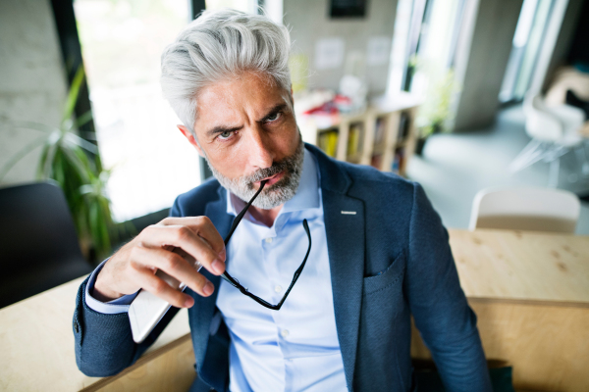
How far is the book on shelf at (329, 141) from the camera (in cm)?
291.3
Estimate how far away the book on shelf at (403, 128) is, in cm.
359.6
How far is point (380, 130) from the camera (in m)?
3.373
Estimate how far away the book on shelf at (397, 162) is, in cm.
384.8
